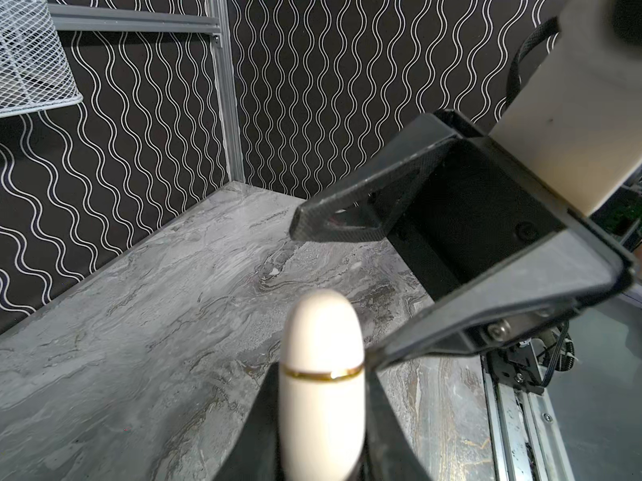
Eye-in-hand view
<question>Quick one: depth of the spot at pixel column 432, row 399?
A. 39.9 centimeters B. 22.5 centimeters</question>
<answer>A.</answer>
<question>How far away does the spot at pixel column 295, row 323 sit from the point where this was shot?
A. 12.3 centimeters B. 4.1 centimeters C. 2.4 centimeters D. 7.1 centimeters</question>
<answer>D.</answer>
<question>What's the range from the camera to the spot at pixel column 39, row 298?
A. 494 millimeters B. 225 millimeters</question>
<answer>A.</answer>
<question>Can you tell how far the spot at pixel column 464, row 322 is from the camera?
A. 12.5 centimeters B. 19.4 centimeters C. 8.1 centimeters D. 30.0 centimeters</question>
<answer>C.</answer>
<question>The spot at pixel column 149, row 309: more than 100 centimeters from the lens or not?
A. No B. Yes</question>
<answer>A.</answer>
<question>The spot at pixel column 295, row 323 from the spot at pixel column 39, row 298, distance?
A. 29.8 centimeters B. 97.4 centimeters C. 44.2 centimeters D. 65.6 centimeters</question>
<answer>D.</answer>
